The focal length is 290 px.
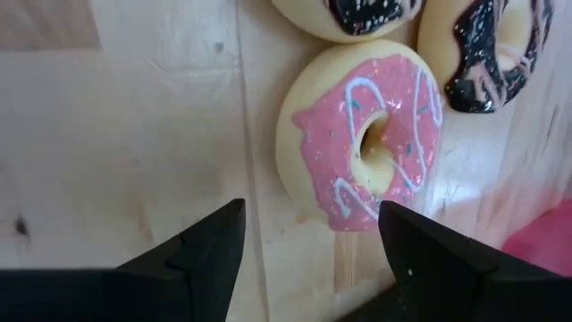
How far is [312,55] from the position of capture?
0.395ft

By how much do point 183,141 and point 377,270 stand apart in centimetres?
15.6

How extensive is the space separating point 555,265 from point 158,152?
1.158ft

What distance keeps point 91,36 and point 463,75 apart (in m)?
0.147

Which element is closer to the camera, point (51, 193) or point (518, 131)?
point (51, 193)

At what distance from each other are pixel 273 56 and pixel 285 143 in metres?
0.035

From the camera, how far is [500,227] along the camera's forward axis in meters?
0.285

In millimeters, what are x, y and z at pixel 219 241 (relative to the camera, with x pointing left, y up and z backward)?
(18, -21, -76)

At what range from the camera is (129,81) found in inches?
3.57

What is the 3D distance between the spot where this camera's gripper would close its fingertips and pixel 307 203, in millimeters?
5

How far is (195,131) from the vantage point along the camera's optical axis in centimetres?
10.6

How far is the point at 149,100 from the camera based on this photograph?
9.5cm

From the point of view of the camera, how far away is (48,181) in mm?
88

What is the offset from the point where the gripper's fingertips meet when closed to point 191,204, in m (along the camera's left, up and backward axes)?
(0.048, 0.002, -0.005)

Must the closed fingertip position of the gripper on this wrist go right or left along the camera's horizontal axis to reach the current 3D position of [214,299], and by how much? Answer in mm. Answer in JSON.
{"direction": "left", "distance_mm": 29}

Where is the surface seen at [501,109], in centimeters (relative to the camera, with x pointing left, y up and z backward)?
(-16.1, 4.0, -21.6)

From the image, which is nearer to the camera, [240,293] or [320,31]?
[320,31]

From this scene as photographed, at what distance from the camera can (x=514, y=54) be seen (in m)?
0.147

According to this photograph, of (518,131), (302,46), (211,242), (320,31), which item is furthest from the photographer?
(518,131)

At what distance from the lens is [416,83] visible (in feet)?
0.375

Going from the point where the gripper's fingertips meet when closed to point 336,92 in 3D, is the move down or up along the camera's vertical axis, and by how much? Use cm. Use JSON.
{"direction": "up", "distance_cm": 4.2}

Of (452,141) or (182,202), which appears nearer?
(182,202)

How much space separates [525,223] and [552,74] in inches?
6.59

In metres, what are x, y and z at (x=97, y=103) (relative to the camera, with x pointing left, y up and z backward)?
(0.058, 0.018, -0.088)

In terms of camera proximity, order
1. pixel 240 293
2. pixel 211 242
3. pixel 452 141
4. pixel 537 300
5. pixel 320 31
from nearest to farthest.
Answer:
pixel 537 300, pixel 211 242, pixel 320 31, pixel 240 293, pixel 452 141

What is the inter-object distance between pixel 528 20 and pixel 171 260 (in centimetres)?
19.0

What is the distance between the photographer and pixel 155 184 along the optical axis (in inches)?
4.12
